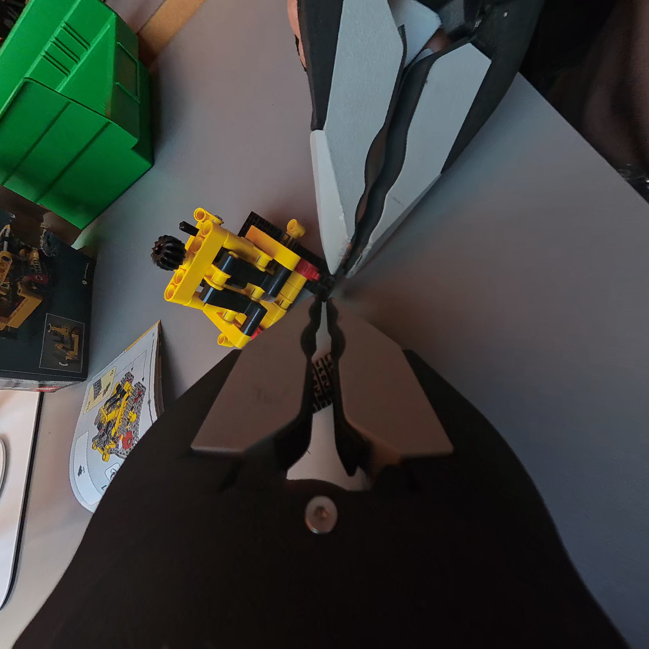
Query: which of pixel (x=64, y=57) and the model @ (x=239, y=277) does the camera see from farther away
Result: My answer is pixel (x=64, y=57).
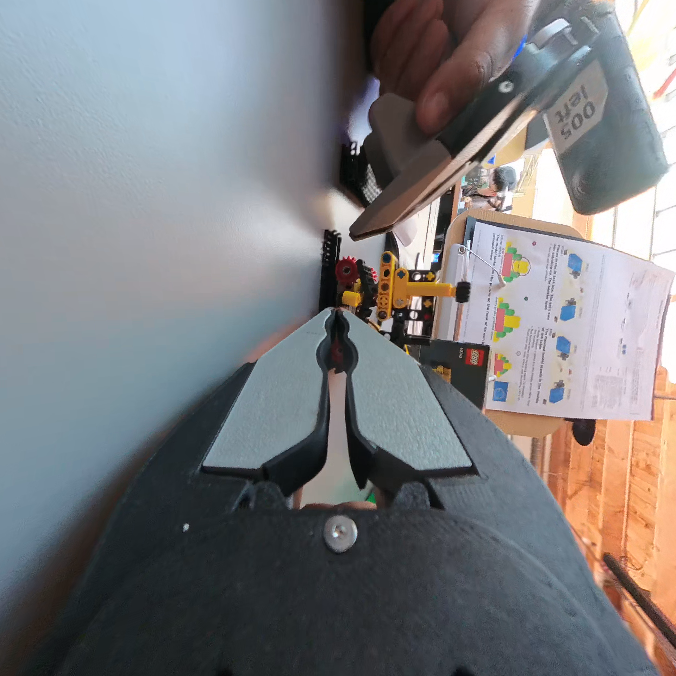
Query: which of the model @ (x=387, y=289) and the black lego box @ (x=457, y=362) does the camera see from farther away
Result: My answer is the black lego box.
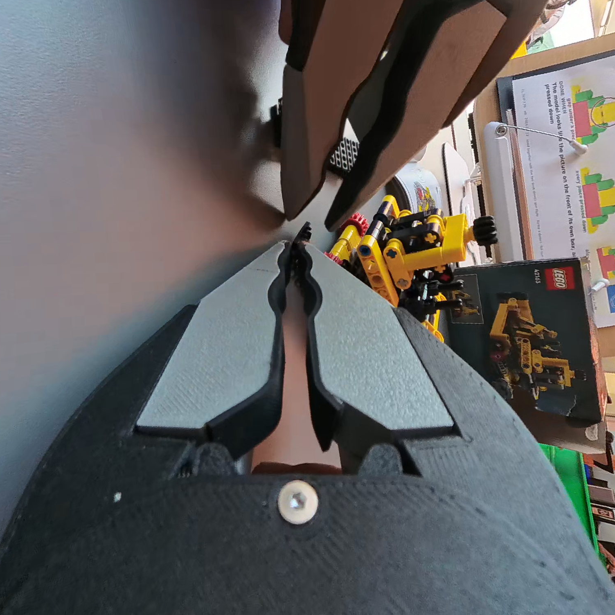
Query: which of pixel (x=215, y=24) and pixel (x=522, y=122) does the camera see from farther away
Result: My answer is pixel (x=522, y=122).
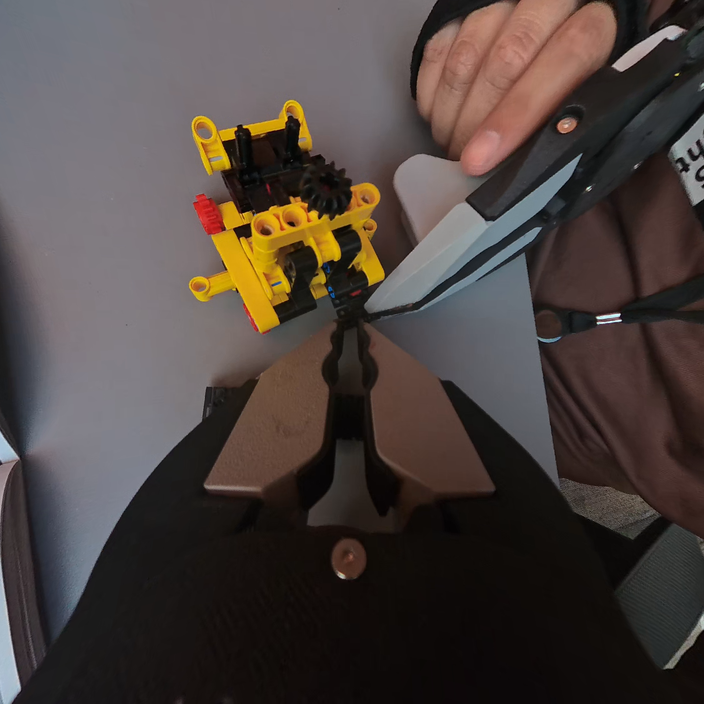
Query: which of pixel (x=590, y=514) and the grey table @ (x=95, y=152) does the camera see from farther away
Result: My answer is pixel (x=590, y=514).
